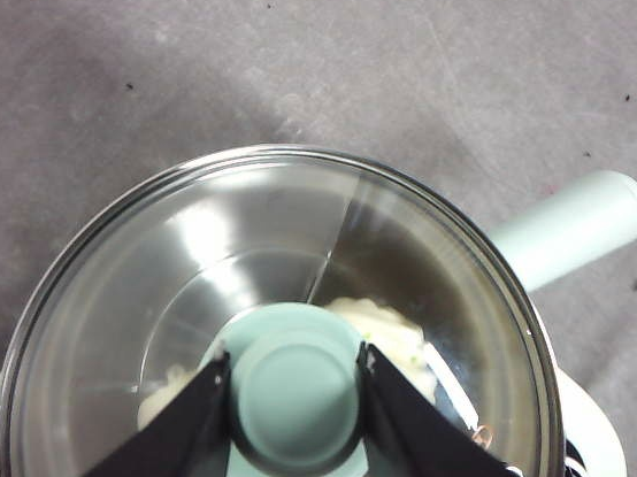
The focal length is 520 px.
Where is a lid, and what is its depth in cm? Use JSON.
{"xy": [239, 231], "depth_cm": 17.7}
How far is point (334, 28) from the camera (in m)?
0.34
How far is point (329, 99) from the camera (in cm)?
33.3
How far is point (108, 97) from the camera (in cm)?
32.1
